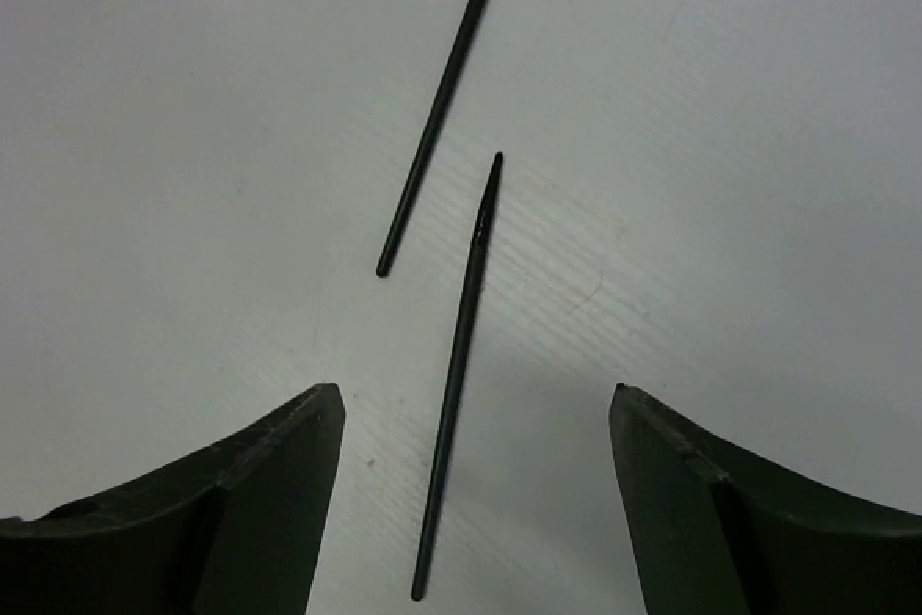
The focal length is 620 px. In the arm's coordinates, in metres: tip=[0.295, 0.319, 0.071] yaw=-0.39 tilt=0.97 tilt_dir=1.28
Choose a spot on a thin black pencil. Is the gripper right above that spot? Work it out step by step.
Thin black pencil: at (453, 408)
Going straight down, the gripper lands at: (505, 392)
Offset right in the image ≈ -0.018 m
Offset up in the image ≈ -0.005 m
Image right, in the arm's axes = (cos(yaw), sin(yaw)) = (cos(-0.39), sin(-0.39)) = (0.925, -0.380)
Image up, in the arm's axes = (-sin(yaw), cos(yaw)) = (0.380, 0.925)
Move = offset right * image right + offset up * image up = -0.018 * (0.925, -0.380) + (-0.005) * (0.380, 0.925) = (-0.019, 0.002) m
Target = tip + move = (0.295, 0.319) + (-0.019, 0.002) = (0.276, 0.321) m
Length of the move = sqrt((-0.019)^2 + 0.002^2) = 0.019 m
Lined up (within 0.02 m)? 0.019 < 0.02, so yes
